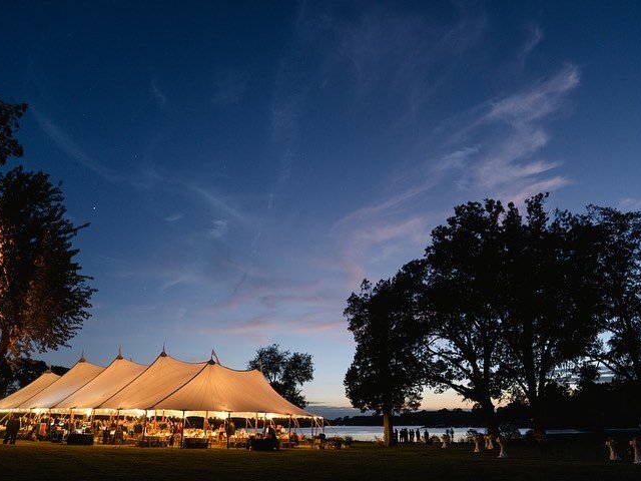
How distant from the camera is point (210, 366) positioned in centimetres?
2661

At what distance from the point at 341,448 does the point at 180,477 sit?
2146cm

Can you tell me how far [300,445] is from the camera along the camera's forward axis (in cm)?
3276

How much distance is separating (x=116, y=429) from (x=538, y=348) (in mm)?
25140

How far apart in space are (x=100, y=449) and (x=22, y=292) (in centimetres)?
860

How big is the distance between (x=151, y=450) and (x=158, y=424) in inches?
413

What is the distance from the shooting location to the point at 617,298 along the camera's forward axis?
25.2m

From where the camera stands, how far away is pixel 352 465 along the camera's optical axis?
16.5 meters

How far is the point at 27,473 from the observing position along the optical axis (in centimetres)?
1135

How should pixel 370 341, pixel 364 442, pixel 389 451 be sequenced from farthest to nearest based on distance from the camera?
pixel 364 442, pixel 370 341, pixel 389 451

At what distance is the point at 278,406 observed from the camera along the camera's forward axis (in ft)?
87.8

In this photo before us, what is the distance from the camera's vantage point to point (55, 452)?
63.0 feet

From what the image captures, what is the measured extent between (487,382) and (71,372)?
95.6ft

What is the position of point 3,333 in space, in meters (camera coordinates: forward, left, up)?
(23.51, 15.60, -4.57)

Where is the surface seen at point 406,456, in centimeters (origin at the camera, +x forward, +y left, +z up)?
(2247, -413, -1038)

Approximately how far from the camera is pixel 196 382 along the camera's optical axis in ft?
83.7

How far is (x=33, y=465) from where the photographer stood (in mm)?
13432

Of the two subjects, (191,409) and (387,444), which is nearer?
(191,409)

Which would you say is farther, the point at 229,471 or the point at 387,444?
the point at 387,444

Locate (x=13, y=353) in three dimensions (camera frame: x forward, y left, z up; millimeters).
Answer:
(24749, 15915, -5849)

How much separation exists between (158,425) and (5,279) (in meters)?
15.1

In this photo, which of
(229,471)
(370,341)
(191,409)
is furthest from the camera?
(370,341)

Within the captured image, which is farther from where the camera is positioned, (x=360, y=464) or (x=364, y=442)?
(x=364, y=442)
